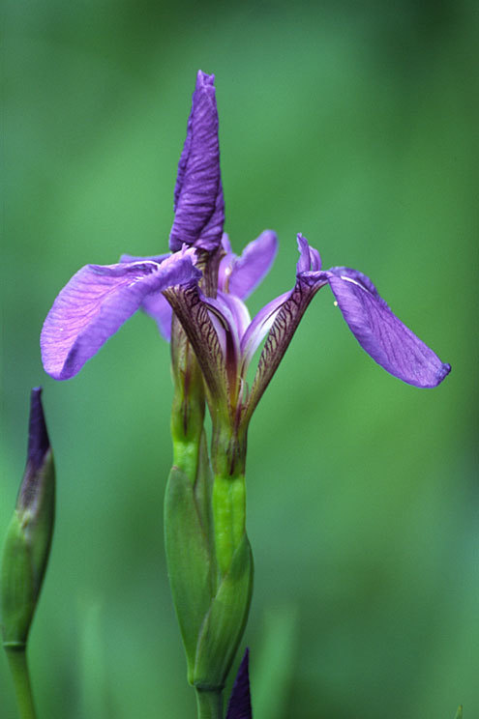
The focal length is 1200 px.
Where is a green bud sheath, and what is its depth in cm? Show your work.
Location: (190, 551)
Edge pixels: (192, 682), (203, 435)
Size in the image = √((203 − 192)² + (682 − 435)²) = 247 px
True size ≈ 5.1 cm
Depth = focal length × true size / size in the image = 1200 × 5.1 / 247 = 24.8 cm
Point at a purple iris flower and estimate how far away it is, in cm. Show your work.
Location: (145, 273)
Edge pixels: (58, 378), (212, 76)
Size in the image = √((212 − 58)² + (378 − 76)²) = 339 px
True size ≈ 6.6 cm
Depth = focal length × true size / size in the image = 1200 × 6.6 / 339 = 23.4 cm
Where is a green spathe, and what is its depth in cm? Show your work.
Location: (203, 577)
Edge pixels: (203, 434), (219, 691)
Size in the image = √((219 − 203)² + (691 − 434)²) = 257 px
True size ≈ 5.2 cm
Depth = focal length × true size / size in the image = 1200 × 5.2 / 257 = 24.3 cm
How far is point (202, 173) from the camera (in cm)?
24.3
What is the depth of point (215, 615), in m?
0.242
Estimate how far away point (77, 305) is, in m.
0.229
